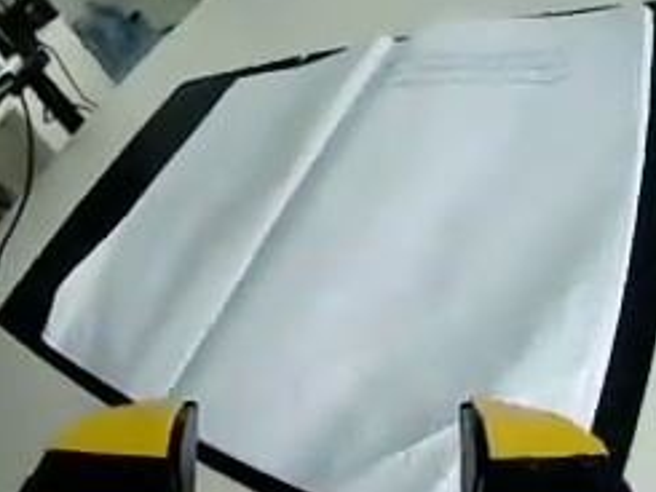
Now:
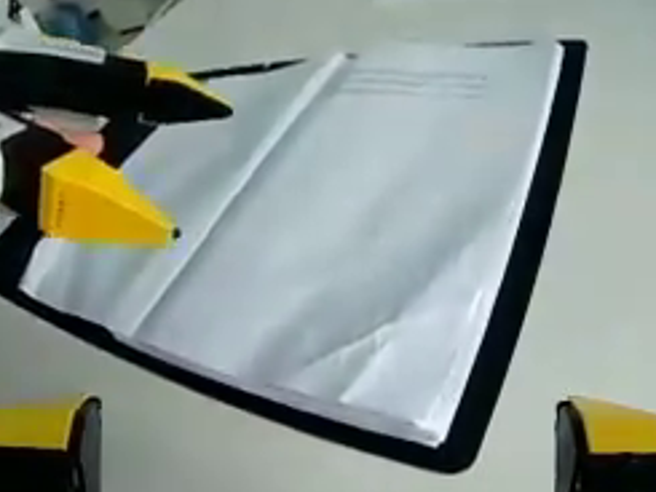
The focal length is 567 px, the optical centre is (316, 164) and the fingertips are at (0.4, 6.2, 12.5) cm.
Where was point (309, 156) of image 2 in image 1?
[363, 163]
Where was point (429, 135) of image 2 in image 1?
[503, 125]
